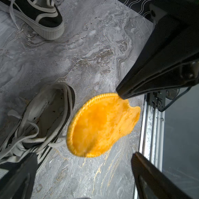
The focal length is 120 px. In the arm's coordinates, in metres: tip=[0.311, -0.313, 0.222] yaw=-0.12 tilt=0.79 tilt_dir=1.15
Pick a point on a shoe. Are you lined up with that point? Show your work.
Shoe: pixel (48, 112)
Where the gripper would land if it went straight down: (78, 153)
Gap right in the picture ≈ -0.035 m
Gap up in the picture ≈ 0.058 m
Picture right, in the arm's axes = (cos(yaw), sin(yaw)) = (cos(-0.12), sin(-0.12)) = (0.993, -0.120)
Picture up, in the arm's axes = (-sin(yaw), cos(yaw)) = (0.120, 0.993)
Move = gap right * picture right + gap up * picture up = -0.035 * (0.993, -0.120) + 0.058 * (0.120, 0.993) = (-0.028, 0.062) m
Goal = tip + move = (0.311, -0.313) + (-0.028, 0.062) = (0.283, -0.251) m
Length of the move = sqrt((-0.028)^2 + 0.062^2) = 0.068 m
Lined up (within 0.02 m)? 0.068 >= 0.02, so no
